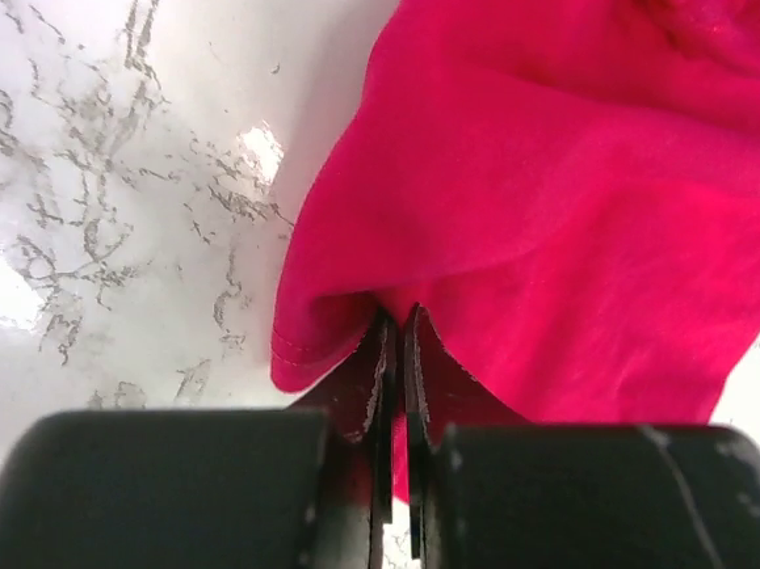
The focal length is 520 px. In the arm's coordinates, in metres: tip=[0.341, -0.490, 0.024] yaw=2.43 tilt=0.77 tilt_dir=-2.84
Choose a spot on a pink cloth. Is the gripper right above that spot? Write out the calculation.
Pink cloth: pixel (572, 168)
Spot straight below the gripper: (395, 316)
Error right in the picture ~ 0.049 m
Error up in the picture ~ 0.042 m
Picture right, in the arm's axes = (cos(yaw), sin(yaw)) = (cos(2.43), sin(2.43)) = (-0.757, 0.653)
Picture up, in the arm's axes = (-sin(yaw), cos(yaw)) = (-0.653, -0.757)
Move = error right * picture right + error up * picture up = 0.049 * (-0.757, 0.653) + 0.042 * (-0.653, -0.757) = (-0.065, 0.000) m
Target = tip + move = (0.341, -0.490) + (-0.065, 0.000) = (0.276, -0.490) m
Distance to move = sqrt((-0.065)**2 + 0.000**2) = 0.065 m
Lined up (within 0.02 m)? 0.065 >= 0.02, so no
